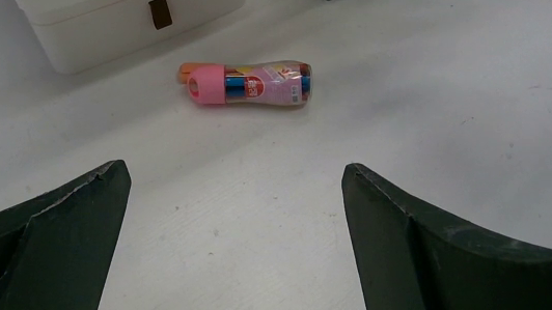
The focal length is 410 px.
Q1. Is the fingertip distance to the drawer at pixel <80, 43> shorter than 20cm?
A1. no

